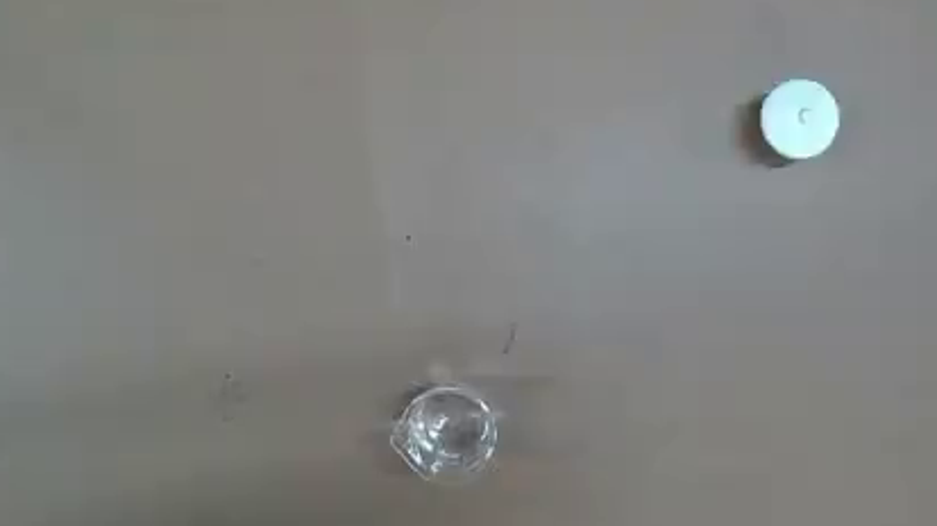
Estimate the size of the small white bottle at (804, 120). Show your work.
Actual size ≈ 5.4 cm
Edge pixels: (758, 120), (840, 120)
Size in the image = 840 − 758 = 82 px
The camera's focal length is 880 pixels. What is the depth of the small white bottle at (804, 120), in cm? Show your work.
Depth = focal length × actual size / size in the image = 880 × 5.4 / 82 = 58.0 cm
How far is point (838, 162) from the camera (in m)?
0.60
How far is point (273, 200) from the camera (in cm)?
59.9
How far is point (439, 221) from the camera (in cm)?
60.1
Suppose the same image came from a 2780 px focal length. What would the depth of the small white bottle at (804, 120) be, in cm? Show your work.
Depth = focal length × actual size / size in the image = 2780 × 5.4 / 82 = 183.1 cm
